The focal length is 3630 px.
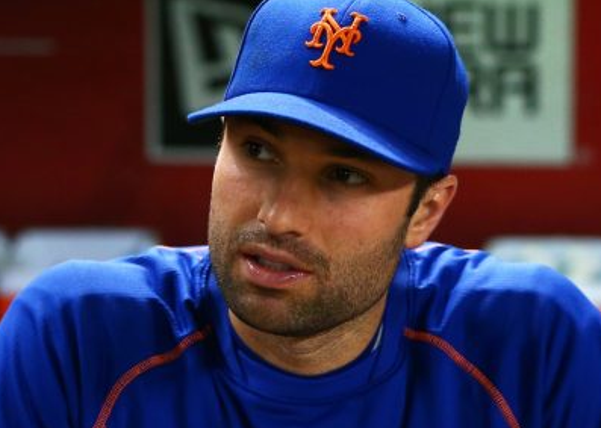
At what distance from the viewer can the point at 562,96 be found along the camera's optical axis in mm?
7735

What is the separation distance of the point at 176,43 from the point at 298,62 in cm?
470

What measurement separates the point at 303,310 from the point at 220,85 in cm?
471

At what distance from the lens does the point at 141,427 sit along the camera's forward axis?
127 inches

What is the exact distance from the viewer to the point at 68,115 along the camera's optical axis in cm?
780

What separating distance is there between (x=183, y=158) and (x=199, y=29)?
0.95 feet

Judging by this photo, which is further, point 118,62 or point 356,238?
point 118,62

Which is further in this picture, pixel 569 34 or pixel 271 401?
pixel 569 34

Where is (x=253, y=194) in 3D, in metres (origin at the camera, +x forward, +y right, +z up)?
(3.05, -0.04, 0.02)

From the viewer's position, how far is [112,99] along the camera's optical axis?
25.6 feet

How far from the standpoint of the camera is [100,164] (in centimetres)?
782

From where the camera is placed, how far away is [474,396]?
3.29 metres

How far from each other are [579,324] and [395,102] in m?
0.41

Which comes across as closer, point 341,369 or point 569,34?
point 341,369

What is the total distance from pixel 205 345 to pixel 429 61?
0.37 metres

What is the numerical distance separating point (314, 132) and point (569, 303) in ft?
1.55

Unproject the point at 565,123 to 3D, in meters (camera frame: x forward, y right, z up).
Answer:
(7.75, 0.57, 0.19)

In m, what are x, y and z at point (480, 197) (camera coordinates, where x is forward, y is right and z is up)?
(7.79, 0.39, 0.04)

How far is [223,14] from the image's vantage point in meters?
7.68

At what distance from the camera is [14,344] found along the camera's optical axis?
326 centimetres

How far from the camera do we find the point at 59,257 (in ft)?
24.1
